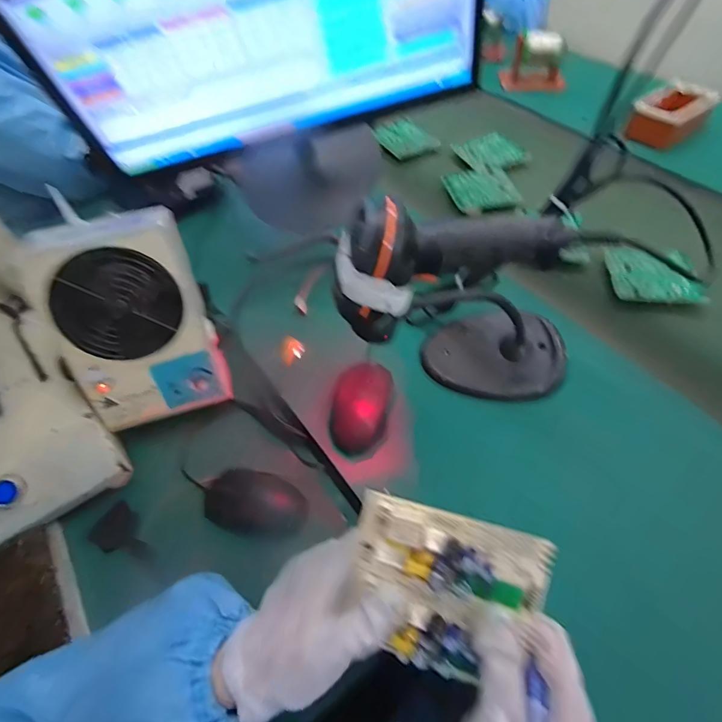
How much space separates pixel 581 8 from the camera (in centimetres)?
105.0

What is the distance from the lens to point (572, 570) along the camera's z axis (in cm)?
59.4

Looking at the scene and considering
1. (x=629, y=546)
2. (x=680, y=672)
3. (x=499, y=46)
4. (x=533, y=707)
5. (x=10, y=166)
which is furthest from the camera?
(x=499, y=46)

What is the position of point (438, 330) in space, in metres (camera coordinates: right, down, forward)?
(0.099, -0.039, 0.556)

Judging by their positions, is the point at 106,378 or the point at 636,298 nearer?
the point at 106,378

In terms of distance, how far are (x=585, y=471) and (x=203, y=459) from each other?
0.524 metres

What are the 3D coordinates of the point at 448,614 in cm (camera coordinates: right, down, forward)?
(5.3, 15.3, 26.6)

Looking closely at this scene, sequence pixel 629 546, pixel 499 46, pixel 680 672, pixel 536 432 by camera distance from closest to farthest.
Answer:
1. pixel 680 672
2. pixel 629 546
3. pixel 536 432
4. pixel 499 46

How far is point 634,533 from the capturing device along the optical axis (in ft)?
1.781

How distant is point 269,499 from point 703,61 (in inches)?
47.18

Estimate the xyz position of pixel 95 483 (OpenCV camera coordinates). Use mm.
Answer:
(-288, 133, 479)

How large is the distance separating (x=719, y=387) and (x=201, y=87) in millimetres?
659

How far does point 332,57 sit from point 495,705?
0.546 meters

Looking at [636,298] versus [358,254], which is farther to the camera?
[636,298]

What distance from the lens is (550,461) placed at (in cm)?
68.0

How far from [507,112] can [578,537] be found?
2.442 ft

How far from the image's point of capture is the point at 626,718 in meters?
0.450

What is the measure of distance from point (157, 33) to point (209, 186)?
33.2 centimetres

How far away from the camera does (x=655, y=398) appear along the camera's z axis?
0.576m

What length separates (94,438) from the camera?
1.568 feet

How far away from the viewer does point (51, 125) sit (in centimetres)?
77.5

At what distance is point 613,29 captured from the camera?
1.013 meters
